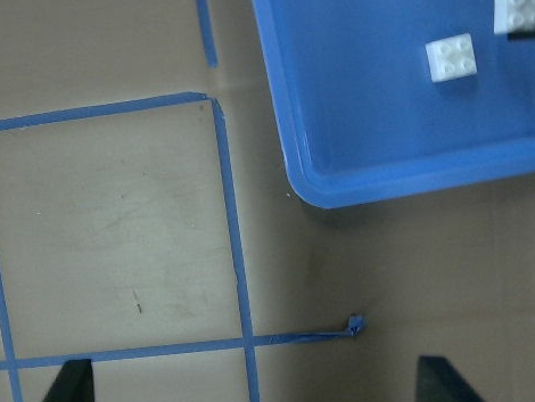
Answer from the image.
Prompt: Does the hand have to go higher or lower in its camera image to point at the white block @ column 450, row 55?
a) down
b) up
Response: b)

Prompt: how far in front of the tool tip is the white block @ column 450, row 55, along the approach
a) 614 mm
b) 151 mm
c) 304 mm
Response: c)

Prompt: Does the white block @ column 450, row 55 lie on the left-hand or right-hand side of the gripper?
a) left
b) right
Response: b)

